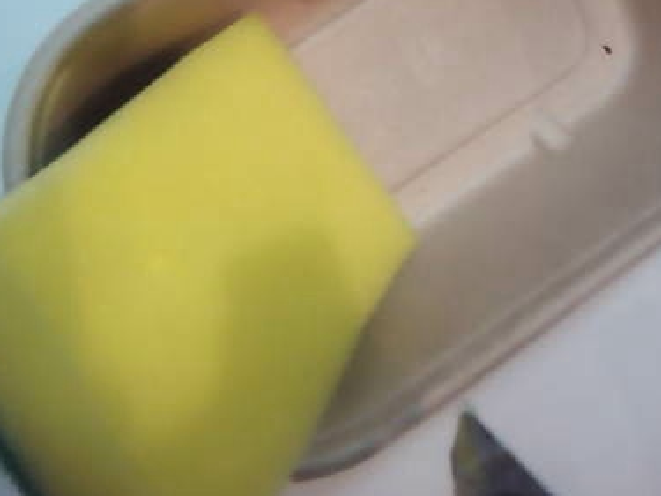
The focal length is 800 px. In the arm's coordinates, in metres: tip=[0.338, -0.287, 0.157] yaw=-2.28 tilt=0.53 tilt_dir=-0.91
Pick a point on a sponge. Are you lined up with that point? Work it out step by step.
Sponge: pixel (145, 322)
Where the gripper would land: (164, 362)
Gap right in the image ~ -0.004 m
Gap up in the image ~ 0.006 m
Image right, in the arm's axes = (cos(yaw), sin(yaw)) = (cos(-2.28), sin(-2.28)) = (-0.651, -0.759)
Image up, in the arm's axes = (-sin(yaw), cos(yaw)) = (0.759, -0.651)
Move = gap right * image right + gap up * image up = -0.004 * (-0.651, -0.759) + 0.006 * (0.759, -0.651) = (0.007, -0.001) m
Goal = tip + move = (0.338, -0.287) + (0.007, -0.001) = (0.345, -0.288) m
Distance to move = sqrt(0.007**2 + (-0.001)**2) = 0.007 m
Lined up (within 0.02 m)? 0.007 < 0.02, so yes
